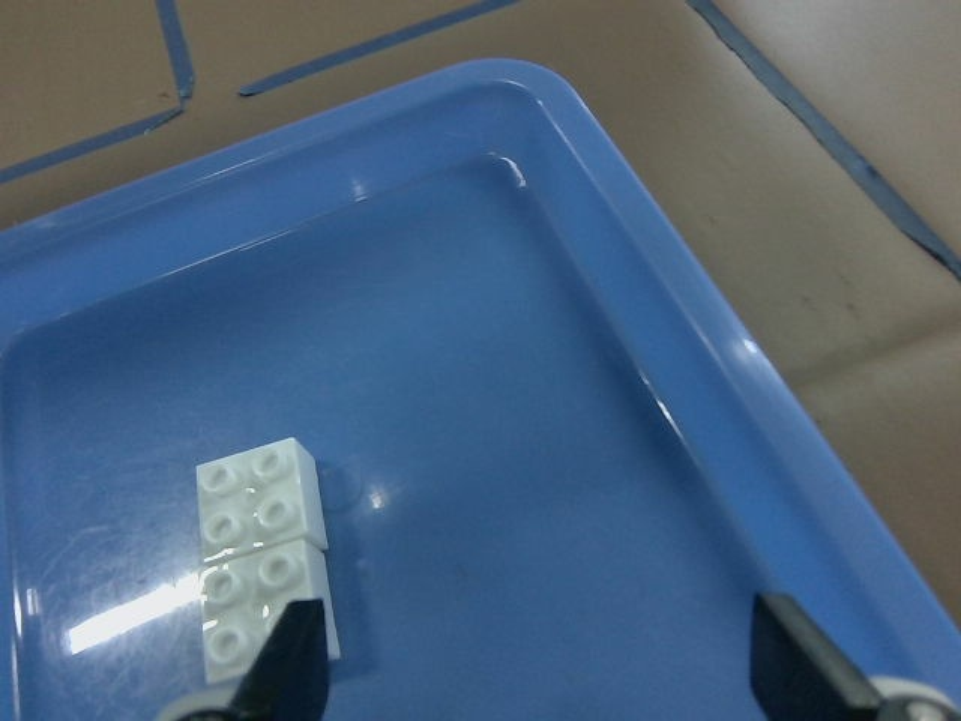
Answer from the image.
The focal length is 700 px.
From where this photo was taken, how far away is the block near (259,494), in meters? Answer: 0.223m
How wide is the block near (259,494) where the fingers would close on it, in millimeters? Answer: 38mm
